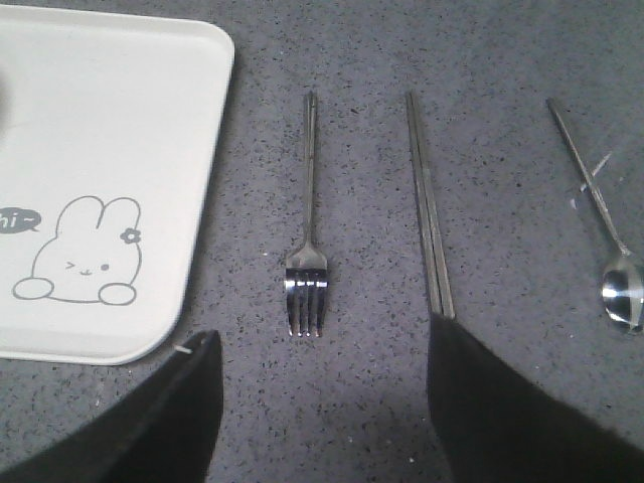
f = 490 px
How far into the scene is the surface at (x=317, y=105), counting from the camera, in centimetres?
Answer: Approximately 36.5 centimetres
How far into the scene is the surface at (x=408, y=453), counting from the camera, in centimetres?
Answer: Approximately 24.9 centimetres
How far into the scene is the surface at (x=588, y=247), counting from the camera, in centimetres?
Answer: Approximately 31.4 centimetres
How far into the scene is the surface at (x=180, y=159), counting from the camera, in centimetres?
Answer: Approximately 33.3 centimetres
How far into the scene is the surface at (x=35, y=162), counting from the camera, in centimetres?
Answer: Approximately 32.6 centimetres
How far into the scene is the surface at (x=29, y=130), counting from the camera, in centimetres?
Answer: Approximately 33.8 centimetres
